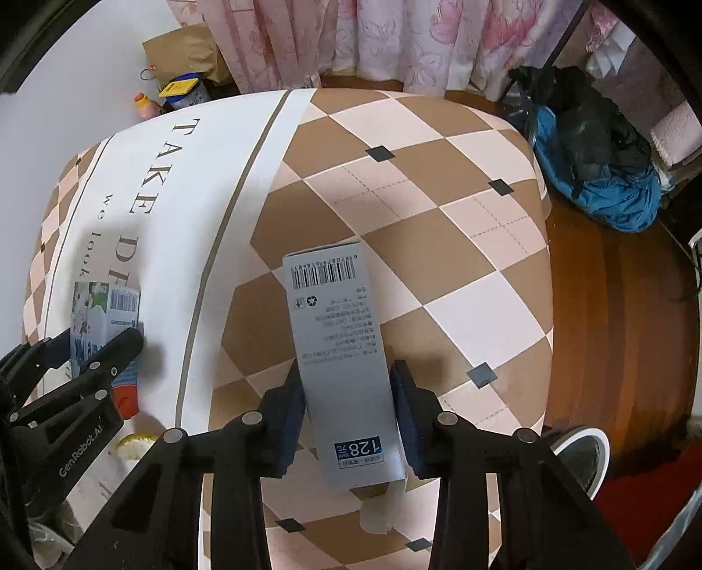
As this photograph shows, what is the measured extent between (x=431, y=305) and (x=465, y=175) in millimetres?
87

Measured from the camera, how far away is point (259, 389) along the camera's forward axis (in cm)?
13.0

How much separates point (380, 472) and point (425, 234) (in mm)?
120

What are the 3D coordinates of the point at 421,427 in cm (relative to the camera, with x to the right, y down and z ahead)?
(2.2, 3.9, 7.3)

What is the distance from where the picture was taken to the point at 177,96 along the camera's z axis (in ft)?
1.659

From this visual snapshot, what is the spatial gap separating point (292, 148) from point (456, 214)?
10.9cm

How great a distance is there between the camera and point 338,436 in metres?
0.098

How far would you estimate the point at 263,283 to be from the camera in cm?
13.9

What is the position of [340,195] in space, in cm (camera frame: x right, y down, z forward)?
(-0.4, -5.8, 14.5)

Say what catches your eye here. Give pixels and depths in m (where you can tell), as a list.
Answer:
- white paper scrap (380,509): 0.115 m
- white trash bin (584,447)

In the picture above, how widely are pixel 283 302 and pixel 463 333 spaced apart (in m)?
0.094

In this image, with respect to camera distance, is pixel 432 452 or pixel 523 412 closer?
pixel 432 452

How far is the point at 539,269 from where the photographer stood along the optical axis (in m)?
0.134

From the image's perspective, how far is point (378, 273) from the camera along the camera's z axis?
0.137m

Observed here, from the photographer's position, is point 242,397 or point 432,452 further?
point 242,397

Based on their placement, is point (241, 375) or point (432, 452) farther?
point (241, 375)

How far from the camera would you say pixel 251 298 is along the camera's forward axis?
0.452 ft

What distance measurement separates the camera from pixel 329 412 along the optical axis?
0.098 m
